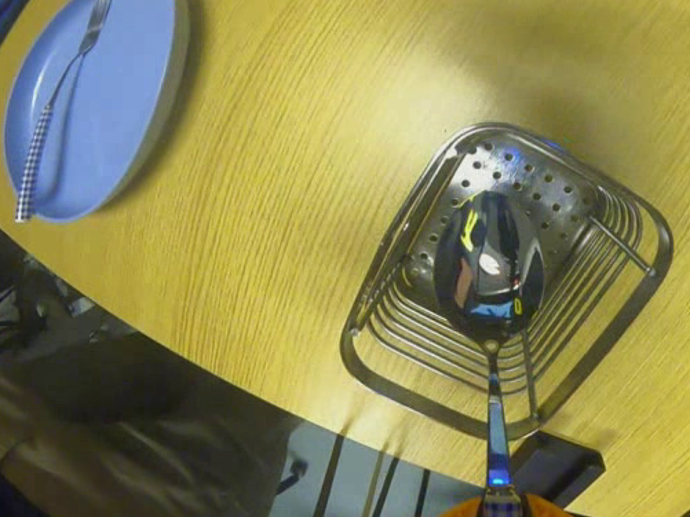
What's the length of the vector from point (332, 426) to point (639, 465)? (in millimetres)
Answer: 204
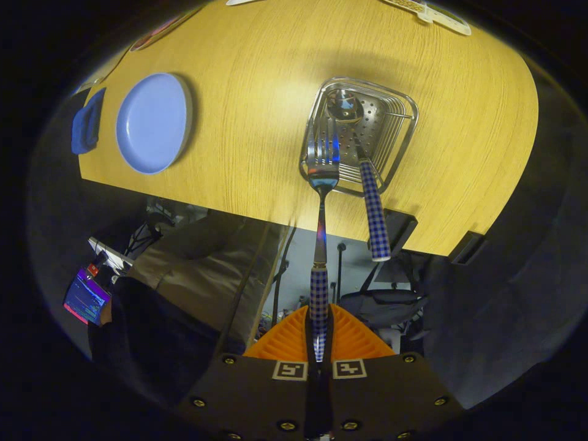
What's the length of the vector from the table @ (266, 111) to point (260, 196)? (in millimetres)
Answer: 148
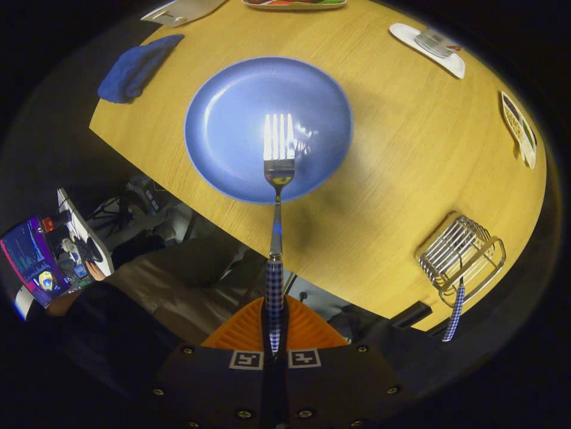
What's the length of the vector from point (185, 302) to the blue-and-white checked handle @ (274, 288)? (in millimetres)
Answer: 258
